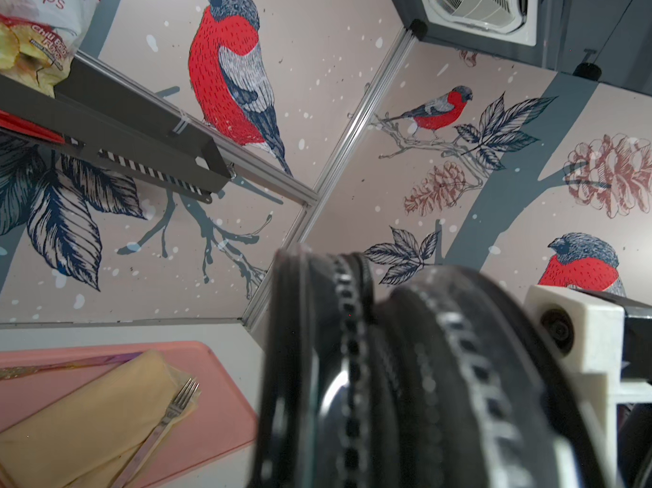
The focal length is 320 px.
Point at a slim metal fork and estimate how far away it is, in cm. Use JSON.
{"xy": [179, 403], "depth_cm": 55.9}
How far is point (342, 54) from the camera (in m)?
0.826
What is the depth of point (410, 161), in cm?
86.0
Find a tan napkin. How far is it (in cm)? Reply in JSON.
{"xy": [71, 446], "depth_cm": 41.0}
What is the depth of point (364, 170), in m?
0.927
